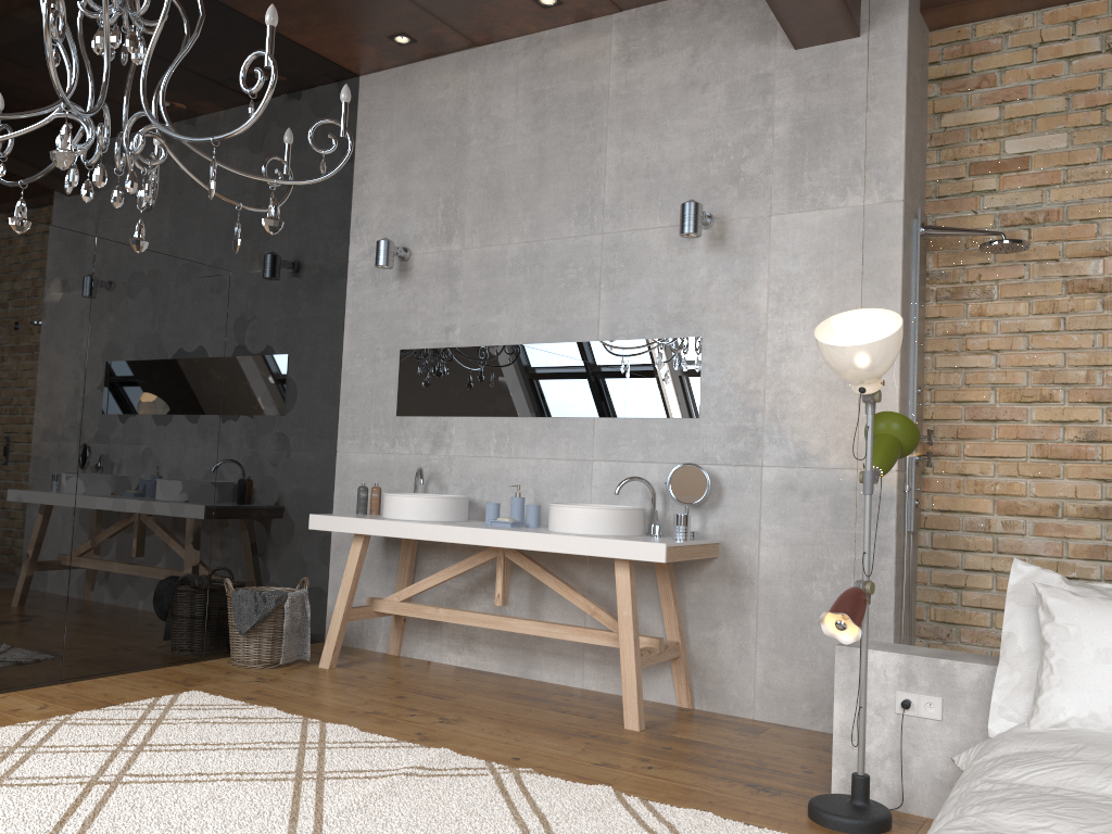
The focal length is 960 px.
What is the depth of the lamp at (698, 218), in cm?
440.9
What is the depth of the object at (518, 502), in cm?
474.4
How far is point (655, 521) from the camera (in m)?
4.348
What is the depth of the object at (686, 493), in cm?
432.1
